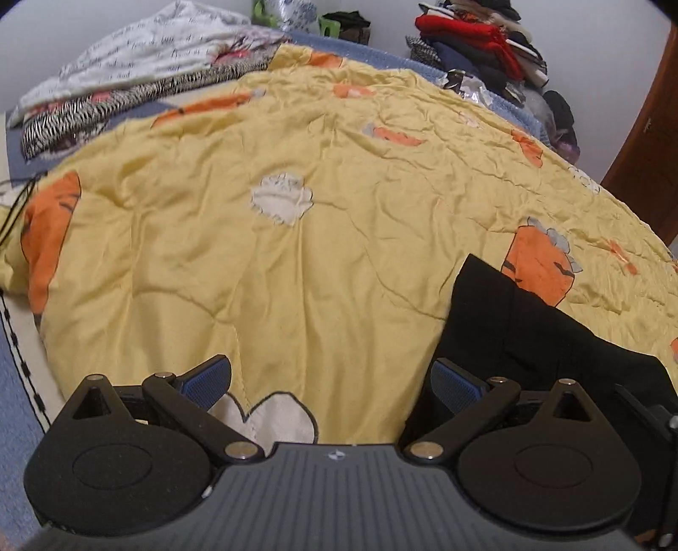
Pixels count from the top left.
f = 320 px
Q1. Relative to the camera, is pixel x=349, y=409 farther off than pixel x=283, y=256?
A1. No.

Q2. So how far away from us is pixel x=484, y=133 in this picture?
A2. 52.9 centimetres.

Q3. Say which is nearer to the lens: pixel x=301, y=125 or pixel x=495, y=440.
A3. Pixel x=495, y=440.

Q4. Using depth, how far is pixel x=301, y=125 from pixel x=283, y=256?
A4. 22.0 centimetres.

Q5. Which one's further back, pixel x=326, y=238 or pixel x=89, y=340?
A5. Pixel x=326, y=238.

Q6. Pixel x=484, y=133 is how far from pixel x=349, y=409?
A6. 59.6 centimetres.

